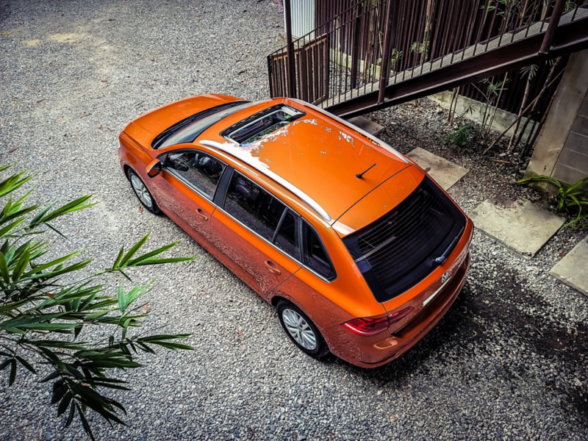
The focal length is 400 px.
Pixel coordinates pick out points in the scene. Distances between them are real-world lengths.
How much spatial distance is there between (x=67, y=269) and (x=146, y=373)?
64.8 inches

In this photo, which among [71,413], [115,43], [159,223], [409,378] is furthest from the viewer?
[115,43]

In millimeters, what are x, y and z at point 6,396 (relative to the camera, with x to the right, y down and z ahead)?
(-2578, 1581, 3609)

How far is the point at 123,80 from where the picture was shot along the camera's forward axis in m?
8.01

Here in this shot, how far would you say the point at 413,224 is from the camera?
10.5ft

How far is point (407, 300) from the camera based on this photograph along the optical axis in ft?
9.80

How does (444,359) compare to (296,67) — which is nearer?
(444,359)

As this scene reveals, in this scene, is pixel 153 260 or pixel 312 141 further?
pixel 312 141

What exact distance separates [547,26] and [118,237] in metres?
5.17

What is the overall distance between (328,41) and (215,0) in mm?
6711

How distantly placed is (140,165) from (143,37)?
6.15 metres

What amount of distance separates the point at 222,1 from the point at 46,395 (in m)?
10.4

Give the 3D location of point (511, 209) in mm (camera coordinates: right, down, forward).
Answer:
(2701, -132, 4980)

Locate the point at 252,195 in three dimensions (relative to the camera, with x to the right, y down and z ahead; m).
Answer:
(-0.37, -0.23, 3.57)

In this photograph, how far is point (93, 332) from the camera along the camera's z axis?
4.04 m

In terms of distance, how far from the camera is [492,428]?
10.6 feet

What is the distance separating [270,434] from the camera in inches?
130

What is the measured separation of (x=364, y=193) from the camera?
3.17 metres

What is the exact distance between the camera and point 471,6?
18.6 ft

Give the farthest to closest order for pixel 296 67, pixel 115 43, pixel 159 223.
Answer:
pixel 115 43 > pixel 296 67 > pixel 159 223

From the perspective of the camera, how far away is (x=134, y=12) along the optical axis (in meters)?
10.6

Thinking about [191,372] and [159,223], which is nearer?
[191,372]

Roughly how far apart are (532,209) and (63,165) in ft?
21.7
